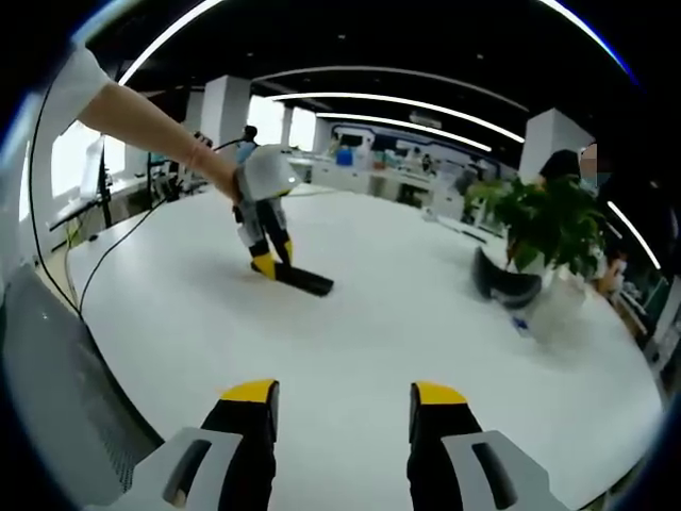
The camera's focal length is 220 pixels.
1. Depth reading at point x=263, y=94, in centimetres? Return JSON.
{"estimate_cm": 340.3}
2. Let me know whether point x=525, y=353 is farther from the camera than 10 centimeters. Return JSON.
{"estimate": true}
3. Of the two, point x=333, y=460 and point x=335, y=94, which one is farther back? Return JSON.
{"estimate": "point x=335, y=94"}
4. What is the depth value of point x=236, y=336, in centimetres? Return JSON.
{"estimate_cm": 24.6}
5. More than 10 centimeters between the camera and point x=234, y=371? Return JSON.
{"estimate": true}
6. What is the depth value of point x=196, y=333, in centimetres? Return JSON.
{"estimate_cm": 23.3}
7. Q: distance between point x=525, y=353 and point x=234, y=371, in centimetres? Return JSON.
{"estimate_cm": 43.0}
